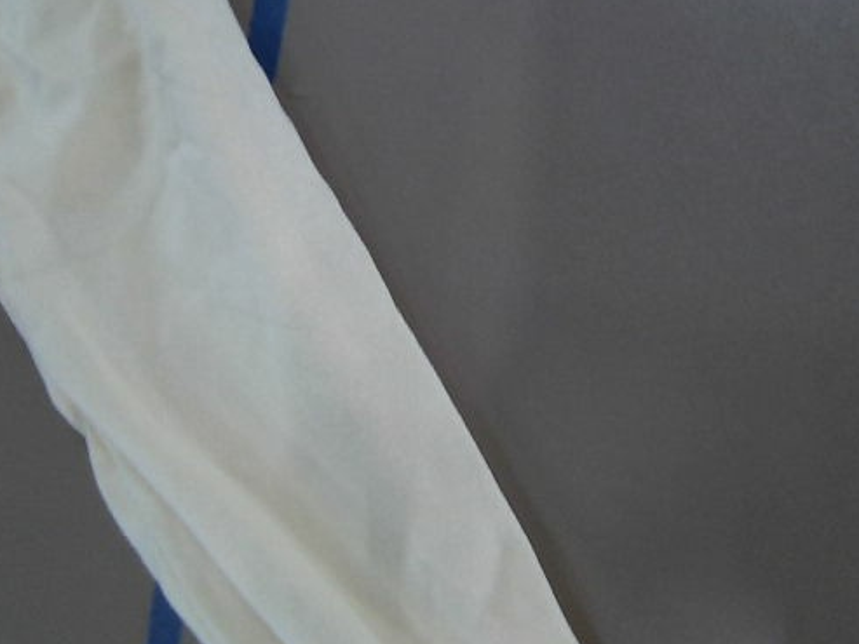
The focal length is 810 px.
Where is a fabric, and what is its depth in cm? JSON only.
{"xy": [293, 476], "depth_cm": 19.1}
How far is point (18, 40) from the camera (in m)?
0.220
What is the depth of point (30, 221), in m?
0.212
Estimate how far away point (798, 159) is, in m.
0.173
